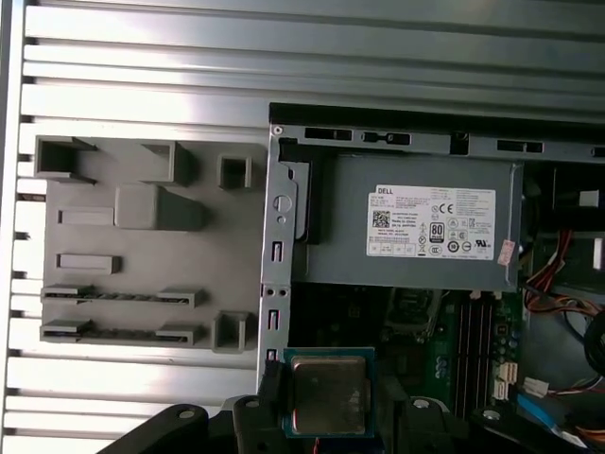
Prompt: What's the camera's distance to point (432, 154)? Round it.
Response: 9 inches

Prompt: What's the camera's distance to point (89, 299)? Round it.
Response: 14 inches

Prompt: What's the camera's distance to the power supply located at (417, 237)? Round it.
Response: 9 inches

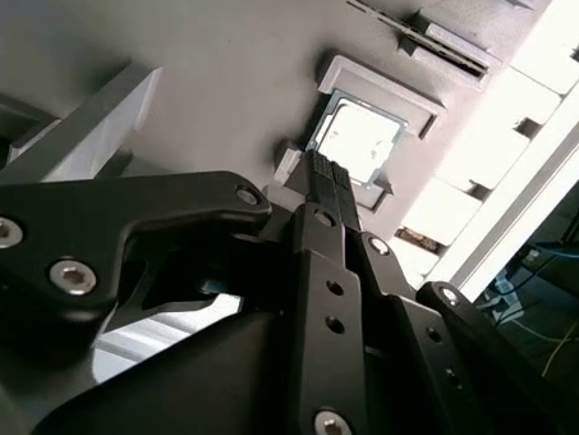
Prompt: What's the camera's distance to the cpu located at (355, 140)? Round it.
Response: 9 inches

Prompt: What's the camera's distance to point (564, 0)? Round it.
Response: 9 inches

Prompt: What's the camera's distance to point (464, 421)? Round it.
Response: 3 inches

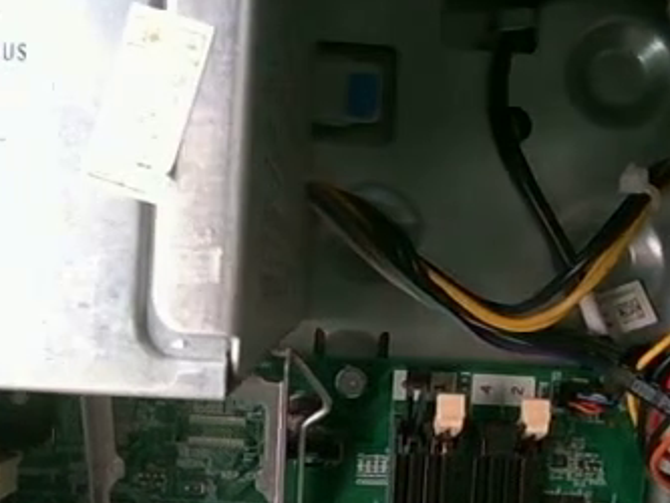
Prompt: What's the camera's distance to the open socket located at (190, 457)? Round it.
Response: 8 inches

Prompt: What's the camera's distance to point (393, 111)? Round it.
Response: 9 inches

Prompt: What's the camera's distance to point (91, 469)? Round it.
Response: 7 inches

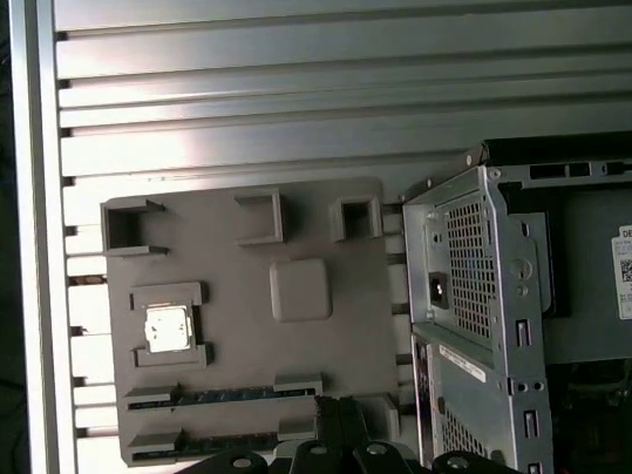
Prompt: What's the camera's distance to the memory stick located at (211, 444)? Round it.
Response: 14 inches

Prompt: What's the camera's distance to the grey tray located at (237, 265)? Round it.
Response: 14 inches

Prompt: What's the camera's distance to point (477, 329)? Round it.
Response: 10 inches

